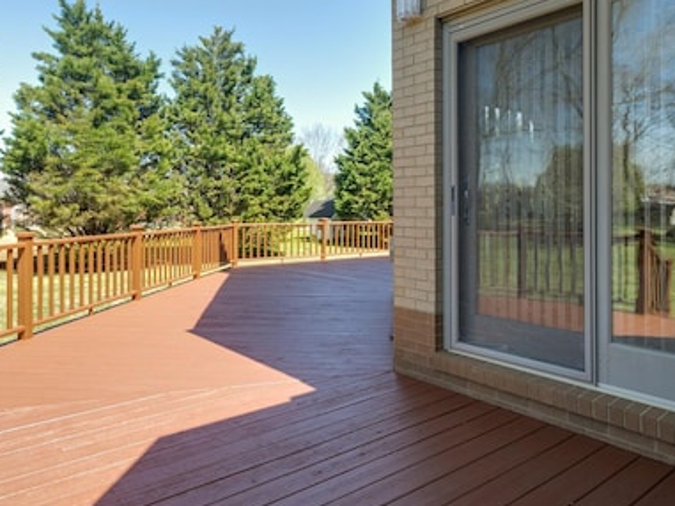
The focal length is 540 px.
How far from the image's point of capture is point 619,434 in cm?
242

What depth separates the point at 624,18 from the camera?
2.36 m

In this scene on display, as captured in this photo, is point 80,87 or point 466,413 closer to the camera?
point 466,413

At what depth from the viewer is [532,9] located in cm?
267

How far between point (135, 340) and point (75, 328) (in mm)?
903

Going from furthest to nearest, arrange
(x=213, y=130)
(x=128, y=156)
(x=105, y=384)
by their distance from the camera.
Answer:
(x=213, y=130) → (x=128, y=156) → (x=105, y=384)

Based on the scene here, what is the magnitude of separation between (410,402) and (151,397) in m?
1.49

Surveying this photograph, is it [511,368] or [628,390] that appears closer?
[628,390]

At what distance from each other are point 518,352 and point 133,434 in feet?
6.55

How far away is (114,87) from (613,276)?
15.0 m

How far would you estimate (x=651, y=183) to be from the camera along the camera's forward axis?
7.66ft

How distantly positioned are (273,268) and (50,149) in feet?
25.2

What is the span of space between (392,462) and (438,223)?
141 cm

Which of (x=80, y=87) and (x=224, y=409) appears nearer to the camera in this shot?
(x=224, y=409)

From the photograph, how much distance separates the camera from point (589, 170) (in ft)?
8.23

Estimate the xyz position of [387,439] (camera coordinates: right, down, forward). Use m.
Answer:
(0.22, 0.84, 2.51)

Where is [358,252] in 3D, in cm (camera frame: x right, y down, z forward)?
(48, -5, 1251)

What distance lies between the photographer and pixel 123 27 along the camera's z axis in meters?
15.7

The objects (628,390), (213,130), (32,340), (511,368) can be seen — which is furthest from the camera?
(213,130)

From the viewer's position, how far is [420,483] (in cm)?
210

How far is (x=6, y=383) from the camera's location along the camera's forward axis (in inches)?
135

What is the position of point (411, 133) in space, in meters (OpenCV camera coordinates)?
(0.45, -0.74, 3.24)

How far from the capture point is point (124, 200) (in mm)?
14046
